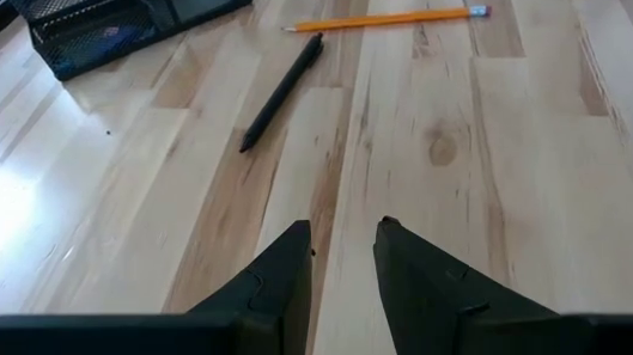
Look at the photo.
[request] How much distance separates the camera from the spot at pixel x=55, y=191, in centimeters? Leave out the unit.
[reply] 27.1
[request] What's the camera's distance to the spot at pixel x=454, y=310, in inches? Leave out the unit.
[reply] 2.4
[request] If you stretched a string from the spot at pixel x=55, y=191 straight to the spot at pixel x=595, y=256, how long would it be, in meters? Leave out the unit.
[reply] 0.339
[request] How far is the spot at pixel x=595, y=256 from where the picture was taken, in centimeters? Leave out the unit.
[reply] 20.3
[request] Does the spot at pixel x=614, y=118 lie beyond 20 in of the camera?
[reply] No.
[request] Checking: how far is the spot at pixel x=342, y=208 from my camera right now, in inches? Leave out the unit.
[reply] 9.4
